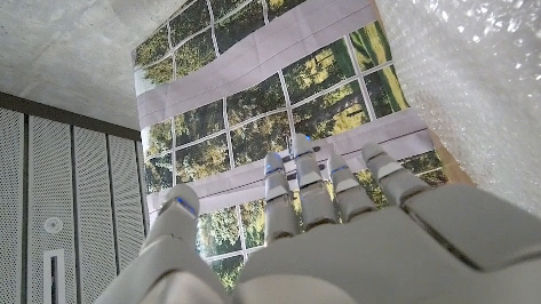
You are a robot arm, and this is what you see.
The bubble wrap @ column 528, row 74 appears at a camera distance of 144 mm.
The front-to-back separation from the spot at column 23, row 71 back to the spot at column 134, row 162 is 582 mm.
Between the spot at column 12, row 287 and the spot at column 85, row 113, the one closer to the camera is the spot at column 12, row 287.
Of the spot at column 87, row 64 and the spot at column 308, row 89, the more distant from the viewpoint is the spot at column 87, row 64.
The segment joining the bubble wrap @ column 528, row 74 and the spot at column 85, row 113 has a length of 1869 mm.
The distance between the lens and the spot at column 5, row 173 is 1126 mm.
